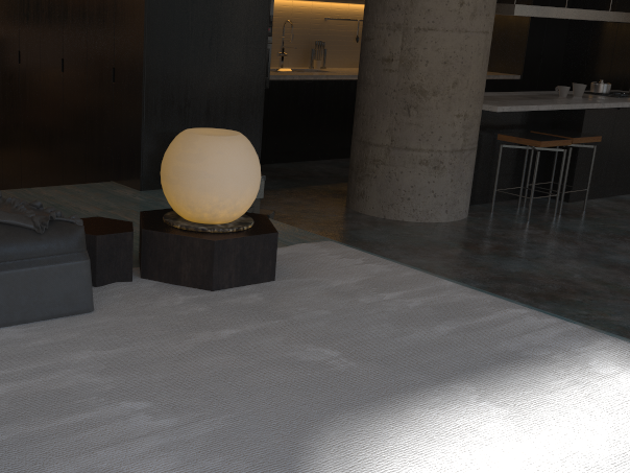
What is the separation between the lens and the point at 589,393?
3.27 m

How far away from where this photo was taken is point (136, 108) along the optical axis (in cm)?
597

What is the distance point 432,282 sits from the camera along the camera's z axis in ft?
14.6

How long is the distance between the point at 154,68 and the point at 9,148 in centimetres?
220

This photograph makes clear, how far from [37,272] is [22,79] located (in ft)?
13.7

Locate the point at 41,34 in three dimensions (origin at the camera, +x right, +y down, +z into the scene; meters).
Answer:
(-2.04, -1.50, 6.86)

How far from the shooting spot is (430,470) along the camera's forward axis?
8.50 ft

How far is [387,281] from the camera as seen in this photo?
4.41m

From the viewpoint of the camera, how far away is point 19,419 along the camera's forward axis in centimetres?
266

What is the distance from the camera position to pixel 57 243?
348 centimetres

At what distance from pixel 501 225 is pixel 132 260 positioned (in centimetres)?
436

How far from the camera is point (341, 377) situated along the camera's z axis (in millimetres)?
3194

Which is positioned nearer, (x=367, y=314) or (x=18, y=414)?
(x=18, y=414)

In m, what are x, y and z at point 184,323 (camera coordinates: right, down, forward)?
(-0.52, 0.34, 3.60)

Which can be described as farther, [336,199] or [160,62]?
[336,199]

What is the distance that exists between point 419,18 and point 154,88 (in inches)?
100

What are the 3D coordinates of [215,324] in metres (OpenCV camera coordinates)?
(-0.39, 0.35, 3.62)

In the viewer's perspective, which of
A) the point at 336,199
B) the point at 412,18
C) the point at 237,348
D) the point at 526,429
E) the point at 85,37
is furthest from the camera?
the point at 336,199

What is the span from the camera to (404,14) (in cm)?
755

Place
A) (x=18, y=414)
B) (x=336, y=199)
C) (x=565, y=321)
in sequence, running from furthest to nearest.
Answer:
(x=336, y=199) → (x=565, y=321) → (x=18, y=414)

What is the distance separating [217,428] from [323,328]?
102 cm

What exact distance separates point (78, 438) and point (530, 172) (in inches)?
273

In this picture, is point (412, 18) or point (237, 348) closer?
point (237, 348)
